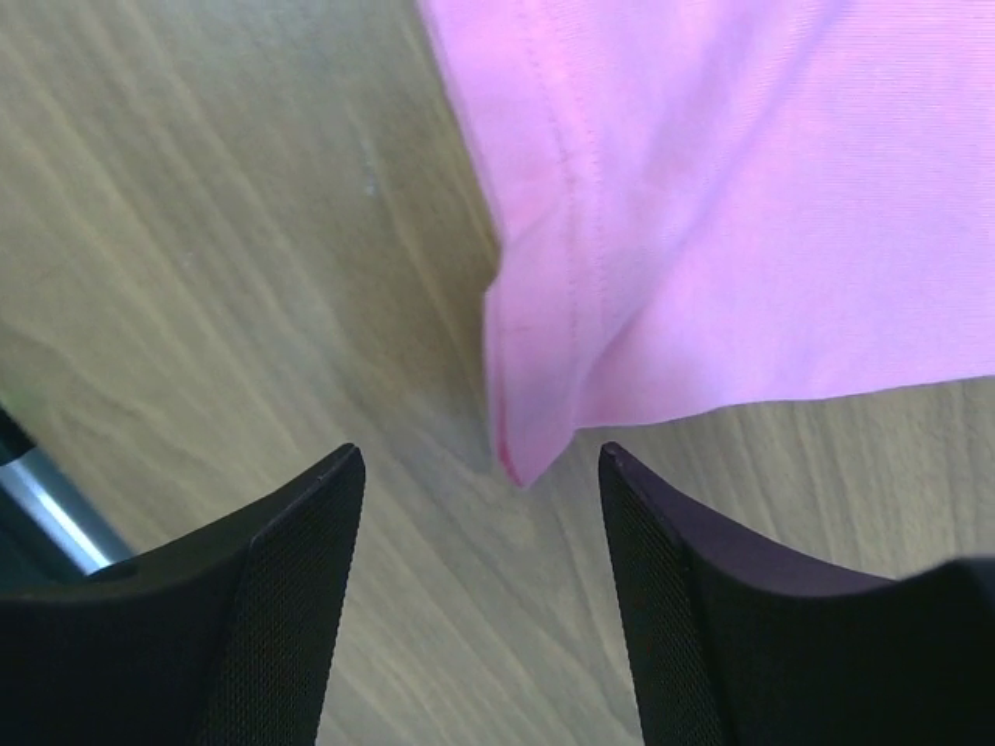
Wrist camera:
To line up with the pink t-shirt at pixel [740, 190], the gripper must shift right.
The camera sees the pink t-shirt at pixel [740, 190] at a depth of 13.6 cm.
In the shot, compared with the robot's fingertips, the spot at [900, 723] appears lower.
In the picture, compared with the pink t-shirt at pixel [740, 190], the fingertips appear lower.
